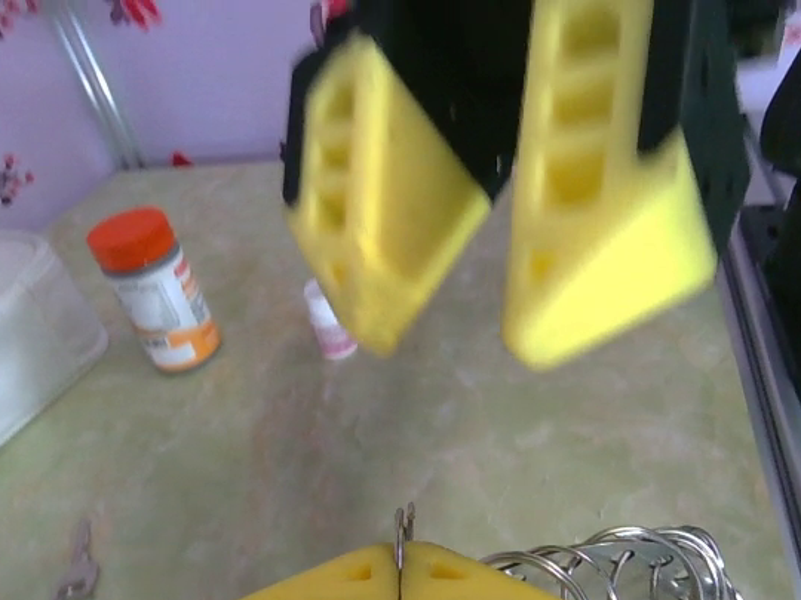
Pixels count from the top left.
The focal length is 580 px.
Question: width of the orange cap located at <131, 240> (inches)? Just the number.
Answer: 1.9

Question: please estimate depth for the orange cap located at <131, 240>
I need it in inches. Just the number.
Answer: 14.2

